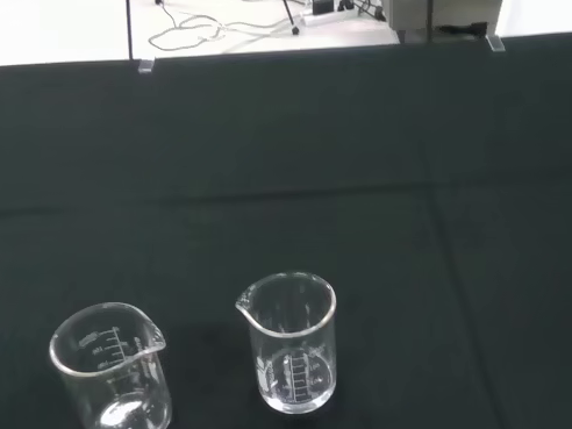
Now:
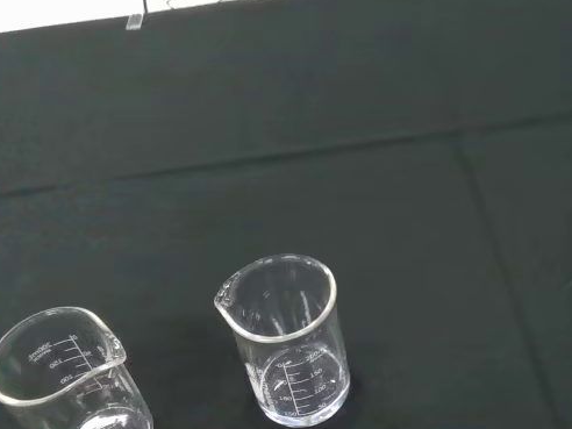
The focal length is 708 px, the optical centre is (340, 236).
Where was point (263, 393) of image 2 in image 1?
[267, 383]
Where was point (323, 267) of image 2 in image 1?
[326, 284]
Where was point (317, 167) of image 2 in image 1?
[309, 205]
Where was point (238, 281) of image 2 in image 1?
[255, 291]
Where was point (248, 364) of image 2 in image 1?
[258, 357]
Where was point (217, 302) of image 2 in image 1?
[239, 305]
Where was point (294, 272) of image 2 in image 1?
[302, 286]
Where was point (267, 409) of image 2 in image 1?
[269, 397]
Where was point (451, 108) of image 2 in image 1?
[423, 164]
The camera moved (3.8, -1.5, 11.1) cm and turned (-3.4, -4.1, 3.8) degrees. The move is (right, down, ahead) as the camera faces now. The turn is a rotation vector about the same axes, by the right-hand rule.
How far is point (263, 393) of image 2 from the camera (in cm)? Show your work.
In image 1: (267, 383)
Lens distortion: small
With the camera's turn undone = (267, 383) rotated by (3.4, 4.1, -3.8) degrees = (327, 342)
Disparity in x = 327 - 263 = 64 px
Pixels from centre = 327 - 340 = -13 px
Depth = (focal length * move right - pixels from centre * move ahead) / disparity = (708 * 3.8 - (-13) * 11.1) / 64 = (2690.4 - (-144.3)) / 64 = 2834.7 / 64 = 44.3 cm
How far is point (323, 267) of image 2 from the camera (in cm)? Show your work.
In image 1: (326, 284)
Lens distortion: small
With the camera's turn undone = (326, 284) rotated by (3.4, 4.1, -3.8) degrees = (378, 241)
Disparity in x = 378 - 323 = 55 px
Pixels from centre = 378 - 340 = 38 px
Depth = (focal length * move right - pixels from centre * move ahead) / disparity = (708 * 3.8 - 38 * 11.1) / 55 = (2690.4 - 421.8) / 55 = 2268.6 / 55 = 41.2 cm
